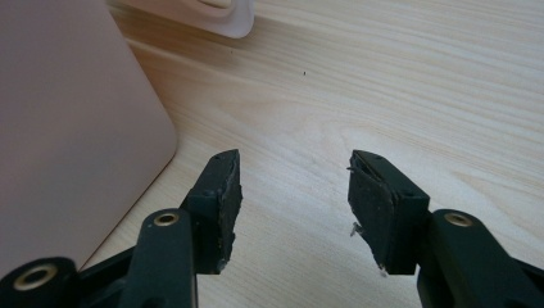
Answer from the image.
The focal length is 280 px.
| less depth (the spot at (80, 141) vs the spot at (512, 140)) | the spot at (80, 141) |
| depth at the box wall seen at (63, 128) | 4.2 inches |
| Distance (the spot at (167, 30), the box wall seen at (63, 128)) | 7.0 inches |
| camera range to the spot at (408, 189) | 2.9 inches |
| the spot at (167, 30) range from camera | 9.9 inches |
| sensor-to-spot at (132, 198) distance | 6.3 inches |
